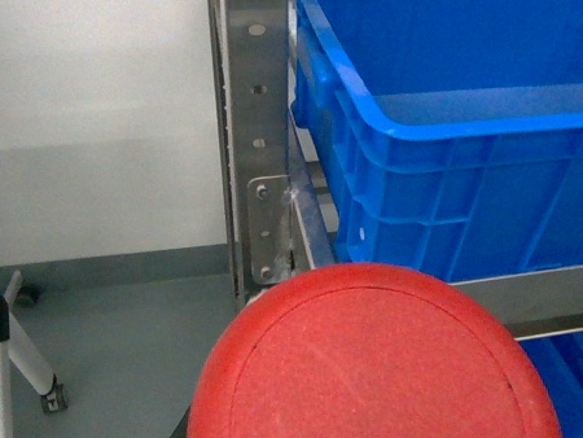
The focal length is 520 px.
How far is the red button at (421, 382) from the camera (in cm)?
7.0
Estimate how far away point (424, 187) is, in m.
0.344
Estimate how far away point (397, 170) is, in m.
0.325
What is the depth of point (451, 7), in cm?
59.1
